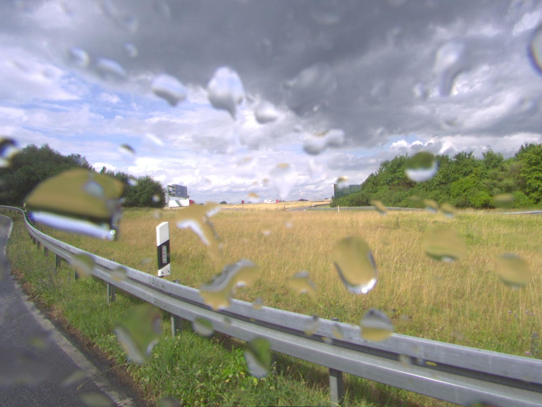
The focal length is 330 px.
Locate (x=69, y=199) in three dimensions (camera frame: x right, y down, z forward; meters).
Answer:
(-33.97, -0.63, 58.14)

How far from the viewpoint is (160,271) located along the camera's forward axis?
7916mm

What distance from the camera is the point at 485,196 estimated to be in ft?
153

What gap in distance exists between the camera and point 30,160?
204 feet

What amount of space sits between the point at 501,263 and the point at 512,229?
1496cm

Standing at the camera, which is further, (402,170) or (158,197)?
(158,197)

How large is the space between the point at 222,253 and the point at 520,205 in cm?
4876

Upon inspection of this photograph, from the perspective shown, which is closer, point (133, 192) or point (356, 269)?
point (356, 269)

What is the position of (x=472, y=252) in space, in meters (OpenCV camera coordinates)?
(9.22, 2.13, 14.71)

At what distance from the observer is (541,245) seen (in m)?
16.0

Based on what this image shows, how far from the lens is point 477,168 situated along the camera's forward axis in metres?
53.0

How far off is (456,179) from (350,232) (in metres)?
46.1

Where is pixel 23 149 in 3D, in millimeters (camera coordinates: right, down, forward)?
(-50847, -10659, 71389)

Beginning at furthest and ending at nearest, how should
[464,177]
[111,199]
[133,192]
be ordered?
[133,192]
[111,199]
[464,177]

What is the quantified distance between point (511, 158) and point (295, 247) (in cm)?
5398

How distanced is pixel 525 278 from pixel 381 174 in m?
73.6

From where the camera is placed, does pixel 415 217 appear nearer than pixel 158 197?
Yes

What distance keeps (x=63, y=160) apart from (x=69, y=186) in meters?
11.4

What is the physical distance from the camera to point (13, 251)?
31.8 feet

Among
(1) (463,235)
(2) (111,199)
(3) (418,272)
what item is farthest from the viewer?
(2) (111,199)

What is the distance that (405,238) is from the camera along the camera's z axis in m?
16.9

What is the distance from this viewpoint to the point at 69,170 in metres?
58.2

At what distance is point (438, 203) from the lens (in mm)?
52120
